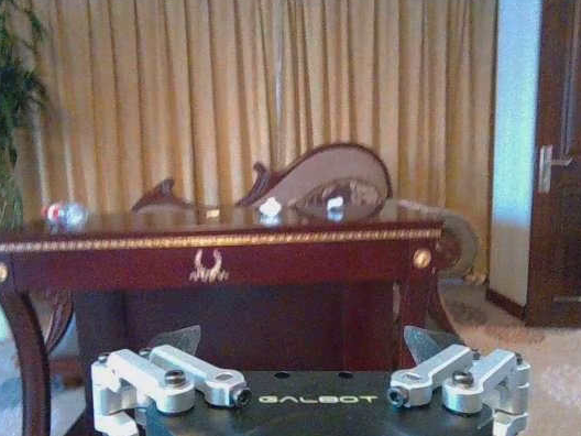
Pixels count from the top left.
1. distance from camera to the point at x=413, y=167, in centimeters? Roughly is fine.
326 centimeters.
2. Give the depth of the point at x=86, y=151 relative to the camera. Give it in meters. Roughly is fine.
3.11 meters.
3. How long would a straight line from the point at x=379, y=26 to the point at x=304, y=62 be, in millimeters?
585 millimeters.
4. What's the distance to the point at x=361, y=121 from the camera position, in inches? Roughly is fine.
126 inches.
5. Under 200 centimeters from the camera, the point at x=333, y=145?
Nope.
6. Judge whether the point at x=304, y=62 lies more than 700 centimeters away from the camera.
Nope.
